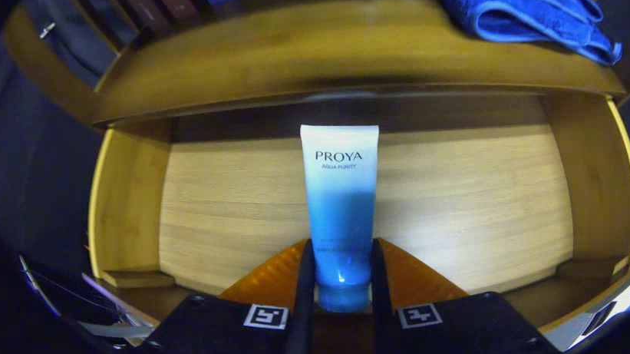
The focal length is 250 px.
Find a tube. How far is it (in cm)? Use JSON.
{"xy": [341, 203], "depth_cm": 10.9}
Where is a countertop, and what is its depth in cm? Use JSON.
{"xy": [324, 51], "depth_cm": 15.4}
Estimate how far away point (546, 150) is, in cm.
20.4
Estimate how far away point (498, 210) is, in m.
0.187
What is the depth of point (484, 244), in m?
0.176
